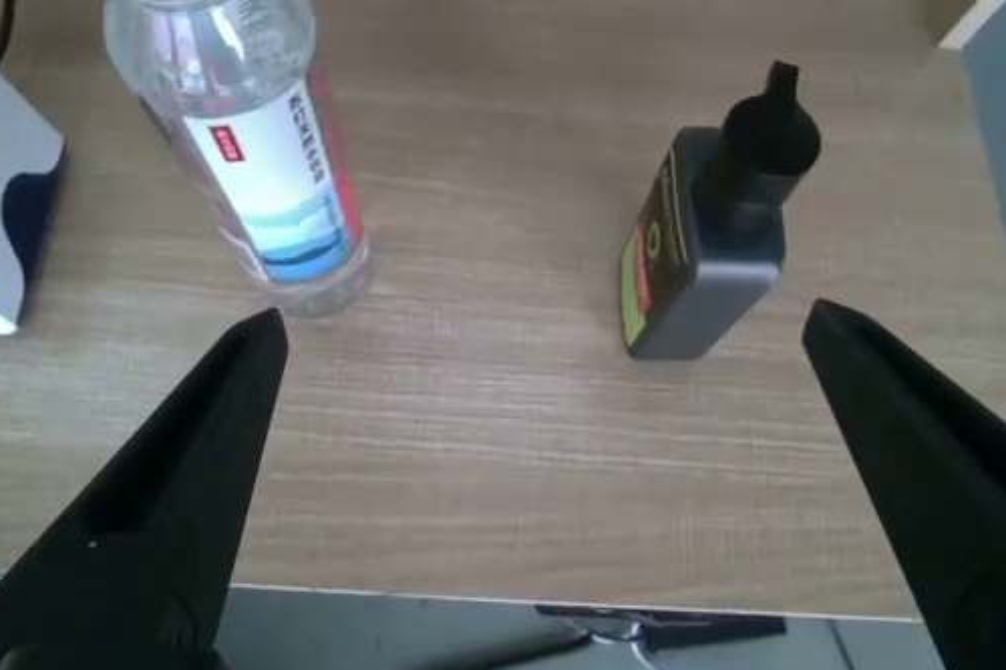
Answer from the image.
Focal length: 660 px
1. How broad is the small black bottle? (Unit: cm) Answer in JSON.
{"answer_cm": 5.6}
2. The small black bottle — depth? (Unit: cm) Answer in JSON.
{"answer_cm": 22.5}
